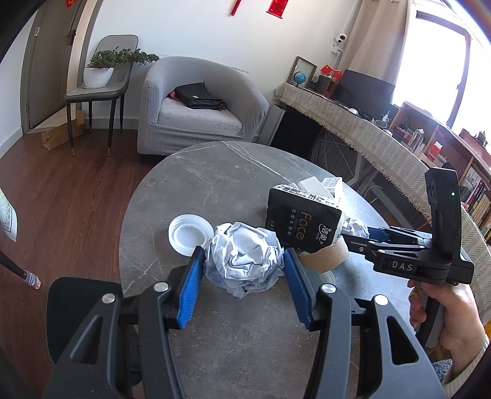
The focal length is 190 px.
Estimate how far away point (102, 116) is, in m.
1.129
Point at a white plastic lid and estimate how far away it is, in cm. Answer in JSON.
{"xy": [190, 235], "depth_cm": 16.1}
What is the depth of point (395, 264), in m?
0.118
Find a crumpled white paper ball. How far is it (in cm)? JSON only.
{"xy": [244, 264], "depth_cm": 10.2}
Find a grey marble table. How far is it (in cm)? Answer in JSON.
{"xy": [199, 184], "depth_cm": 22.8}
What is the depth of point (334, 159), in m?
1.503
